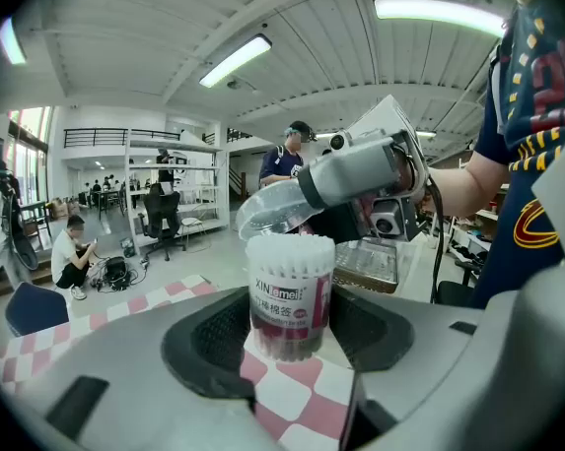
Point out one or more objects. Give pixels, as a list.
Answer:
- cotton swab container [290,297]

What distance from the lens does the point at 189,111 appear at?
2473 millimetres

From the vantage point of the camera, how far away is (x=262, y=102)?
2.660 metres

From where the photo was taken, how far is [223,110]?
296.1 cm

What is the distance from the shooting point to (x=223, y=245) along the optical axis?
105.94 inches

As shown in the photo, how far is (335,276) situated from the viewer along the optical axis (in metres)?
0.879

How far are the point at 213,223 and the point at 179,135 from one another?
7406mm

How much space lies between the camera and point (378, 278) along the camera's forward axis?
0.728 m

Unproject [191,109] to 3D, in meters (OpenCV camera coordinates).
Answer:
(-2.055, -2.532, 2.485)

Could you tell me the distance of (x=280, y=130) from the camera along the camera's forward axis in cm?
428.8

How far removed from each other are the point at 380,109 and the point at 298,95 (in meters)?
3.304

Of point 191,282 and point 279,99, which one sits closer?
point 191,282

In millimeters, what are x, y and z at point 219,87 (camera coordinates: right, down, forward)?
(-1196, -2512, 1982)

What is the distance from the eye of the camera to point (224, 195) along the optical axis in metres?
3.445

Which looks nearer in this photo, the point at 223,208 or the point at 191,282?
the point at 191,282

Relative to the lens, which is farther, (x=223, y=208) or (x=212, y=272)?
(x=223, y=208)

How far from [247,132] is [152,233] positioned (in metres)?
3.746

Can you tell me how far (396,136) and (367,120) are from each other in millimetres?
38
